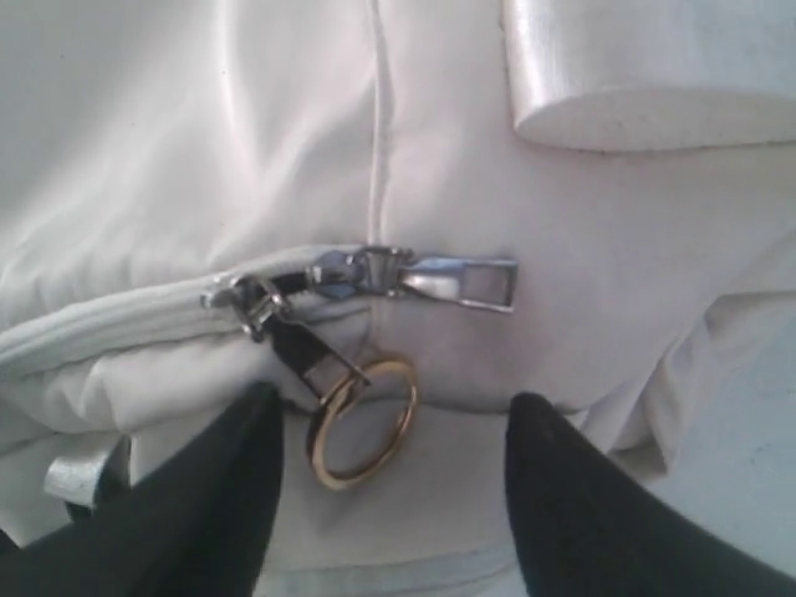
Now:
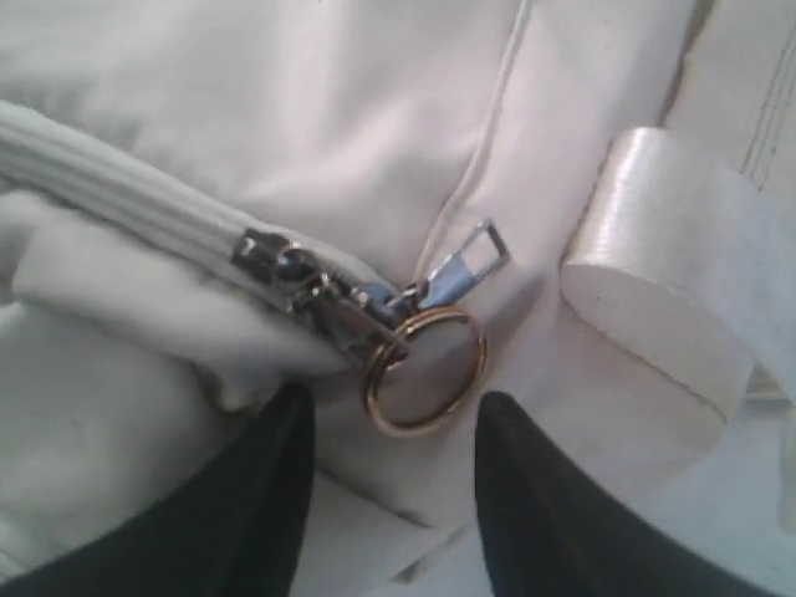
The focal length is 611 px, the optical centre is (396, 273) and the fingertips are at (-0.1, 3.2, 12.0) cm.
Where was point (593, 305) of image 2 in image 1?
[617, 131]
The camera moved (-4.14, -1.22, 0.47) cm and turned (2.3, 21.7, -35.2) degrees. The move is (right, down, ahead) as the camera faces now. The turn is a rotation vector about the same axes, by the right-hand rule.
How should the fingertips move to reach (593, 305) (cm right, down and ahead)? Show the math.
In image 1: (617, 131)
Lens distortion: small
Corrected for the turn = (617, 131) rotated by (-2.3, -21.7, 35.2) degrees = (420, 240)
Parallax in x = 420 - 593 = -173 px
Pixels from centre = 420 - 396 = 24 px
Depth = (focal length * move right - pixels from centre * move ahead) / parallax = (611 * (-4.14) - 24 * 0.47) / (-173) = (-2529.54 - 11.28) / (-173) = -2540.82 / (-173) = 14.7 cm
Right of the camera = (x - centre x) * depth / focal length = (593 - 396) * 14.7 / 611 = 4.7 cm
Down from the camera = (y - centre y) * depth / focal length = (305 - 273) * 14.7 / 611 = 0.8 cm
From the fingertips = (right, down, depth) - fingertips = (4.7, 0.8, 14.7) - (-0.1, 3.2, 12.0) = (4.8, -2.4, 2.7) cm
Between the fingers? no
